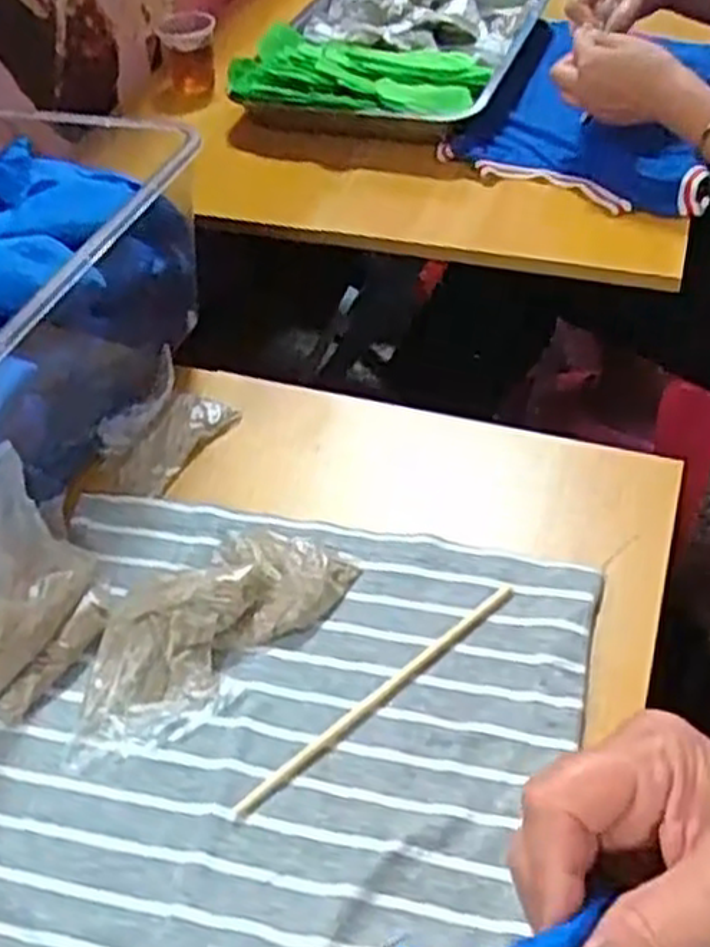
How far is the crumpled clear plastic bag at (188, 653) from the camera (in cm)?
46.5
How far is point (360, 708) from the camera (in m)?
0.44
